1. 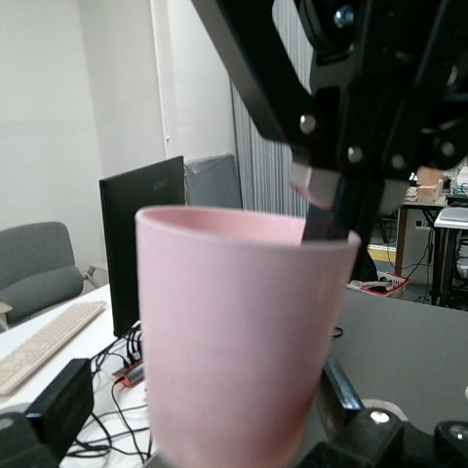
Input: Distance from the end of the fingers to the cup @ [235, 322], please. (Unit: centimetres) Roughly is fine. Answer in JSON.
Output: {"result_cm": 7}
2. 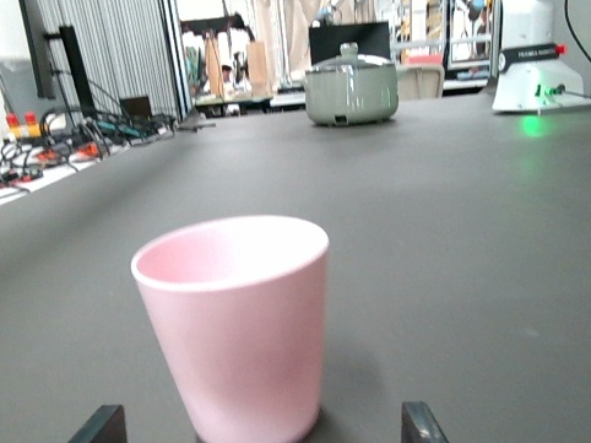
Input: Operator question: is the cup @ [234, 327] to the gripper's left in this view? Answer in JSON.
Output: {"result": true}
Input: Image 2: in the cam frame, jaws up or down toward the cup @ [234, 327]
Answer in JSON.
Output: {"result": "up"}
